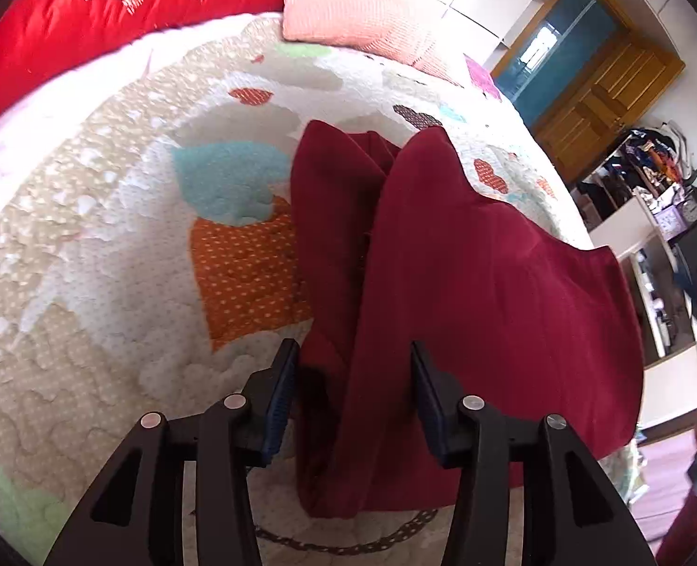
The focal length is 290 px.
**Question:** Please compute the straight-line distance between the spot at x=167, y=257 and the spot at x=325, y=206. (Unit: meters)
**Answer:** 0.089

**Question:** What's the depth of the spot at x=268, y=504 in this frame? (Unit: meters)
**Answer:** 0.098

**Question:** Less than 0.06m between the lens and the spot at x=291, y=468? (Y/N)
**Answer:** N

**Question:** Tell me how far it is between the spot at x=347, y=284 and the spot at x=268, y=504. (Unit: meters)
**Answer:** 0.110

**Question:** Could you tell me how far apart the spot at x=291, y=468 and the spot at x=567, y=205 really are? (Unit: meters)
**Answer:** 0.580

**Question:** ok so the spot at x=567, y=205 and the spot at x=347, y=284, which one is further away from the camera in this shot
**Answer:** spot at x=567, y=205

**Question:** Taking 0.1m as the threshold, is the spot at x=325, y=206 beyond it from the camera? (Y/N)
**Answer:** Y

